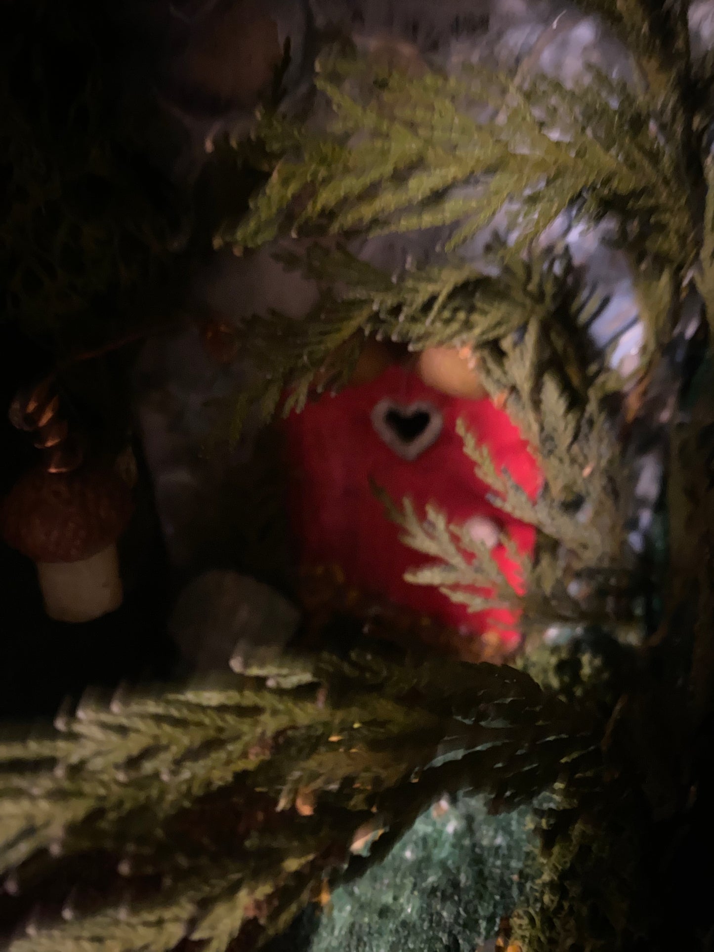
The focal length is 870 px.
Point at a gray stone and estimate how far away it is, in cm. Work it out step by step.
Location: (231, 622)
Endpoints: (169, 621), (297, 625)
Size in pixels = sqrt((297 - 169)**2 + (625 - 621)**2) = 128 px
Physical size ~ 3.8 cm
Distance from the camera = focal length * physical size / size in pixels = 870 * 3.8 / 128 = 25.8 cm
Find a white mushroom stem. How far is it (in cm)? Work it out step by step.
Location: (82, 586)
Endpoints: (43, 598), (119, 575)
Size in pixels = sqrt((119 - 43)**2 + (598 - 575)**2) = 79 px
Physical size ~ 2.1 cm
Distance from the camera = focal length * physical size / size in pixels = 870 * 2.1 / 79 = 23.1 cm
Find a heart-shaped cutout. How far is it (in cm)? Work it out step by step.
Location: (406, 427)
Endpoints: (371, 417), (438, 434)
Size in pixels = sqrt((438 - 371)**2 + (434 - 417)**2) = 69 px
Physical size ~ 2.0 cm
Distance from the camera = focal length * physical size / size in pixels = 870 * 2.0 / 69 = 25.2 cm
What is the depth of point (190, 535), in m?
0.27
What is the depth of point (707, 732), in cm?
18.4
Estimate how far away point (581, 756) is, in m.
0.17
